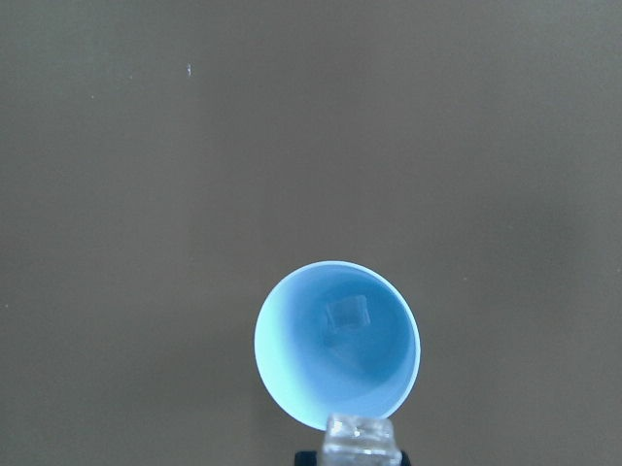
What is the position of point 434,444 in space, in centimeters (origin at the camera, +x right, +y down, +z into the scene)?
(7.3, 12.6, 26.5)

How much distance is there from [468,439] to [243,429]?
0.466 ft

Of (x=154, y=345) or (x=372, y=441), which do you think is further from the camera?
(x=154, y=345)

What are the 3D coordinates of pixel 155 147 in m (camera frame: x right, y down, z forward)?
(-0.118, -0.064, 0.341)

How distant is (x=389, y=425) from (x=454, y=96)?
0.210 meters

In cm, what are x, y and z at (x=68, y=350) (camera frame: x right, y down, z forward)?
(-18.6, 9.1, 34.2)

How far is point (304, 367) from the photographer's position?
24.7 cm

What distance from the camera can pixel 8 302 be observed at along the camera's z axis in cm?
36.3

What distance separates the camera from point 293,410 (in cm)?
21.0

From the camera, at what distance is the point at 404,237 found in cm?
28.3

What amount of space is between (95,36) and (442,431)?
1.286 feet

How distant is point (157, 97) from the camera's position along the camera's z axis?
34.6cm

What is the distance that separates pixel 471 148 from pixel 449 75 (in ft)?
0.165

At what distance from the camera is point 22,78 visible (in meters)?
0.386

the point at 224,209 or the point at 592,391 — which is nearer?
the point at 592,391

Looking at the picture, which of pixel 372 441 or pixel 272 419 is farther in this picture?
pixel 272 419

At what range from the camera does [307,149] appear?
0.308 m

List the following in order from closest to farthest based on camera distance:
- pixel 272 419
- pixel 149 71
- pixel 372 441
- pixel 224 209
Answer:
pixel 372 441 < pixel 272 419 < pixel 224 209 < pixel 149 71

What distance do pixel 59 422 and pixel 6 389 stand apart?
5.8 cm

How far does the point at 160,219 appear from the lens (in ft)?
1.093

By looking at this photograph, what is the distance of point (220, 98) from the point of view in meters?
0.330

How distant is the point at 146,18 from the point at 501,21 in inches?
10.42

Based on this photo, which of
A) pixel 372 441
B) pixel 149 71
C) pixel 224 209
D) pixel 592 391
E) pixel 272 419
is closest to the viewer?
pixel 372 441
